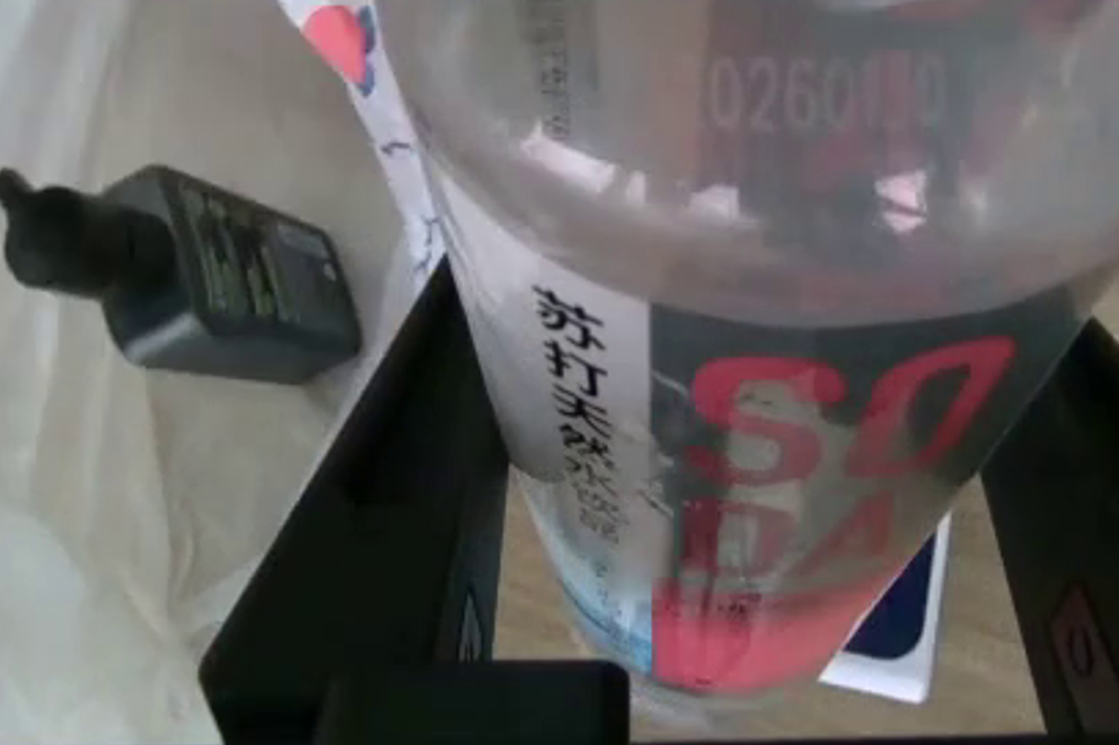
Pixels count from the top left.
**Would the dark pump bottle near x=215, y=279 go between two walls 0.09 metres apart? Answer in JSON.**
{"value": true}

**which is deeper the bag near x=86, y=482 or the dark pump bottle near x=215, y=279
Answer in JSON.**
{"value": "bag"}

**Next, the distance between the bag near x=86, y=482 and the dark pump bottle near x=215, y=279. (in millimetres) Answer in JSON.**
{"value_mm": 124}

